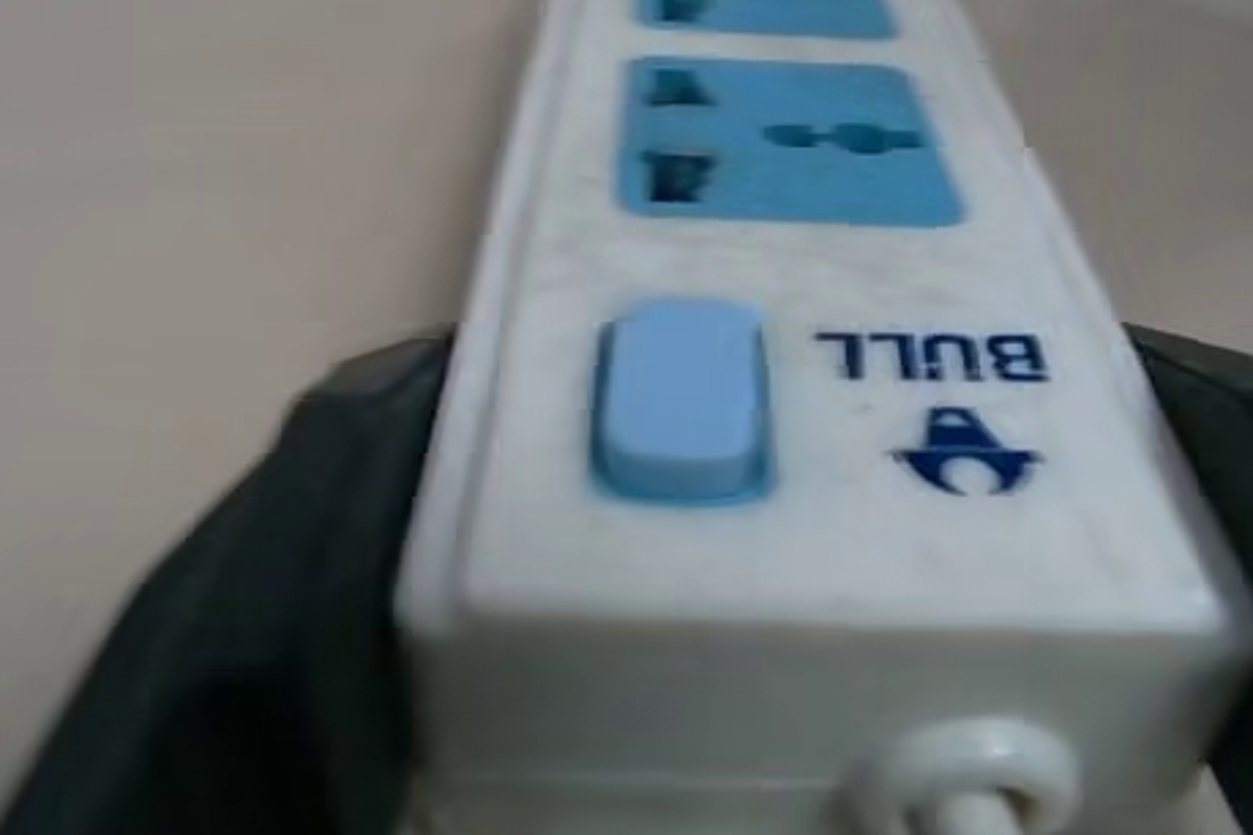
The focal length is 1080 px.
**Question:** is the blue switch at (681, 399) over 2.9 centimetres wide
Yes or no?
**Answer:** no

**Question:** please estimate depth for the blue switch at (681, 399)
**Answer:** 3.1 inches

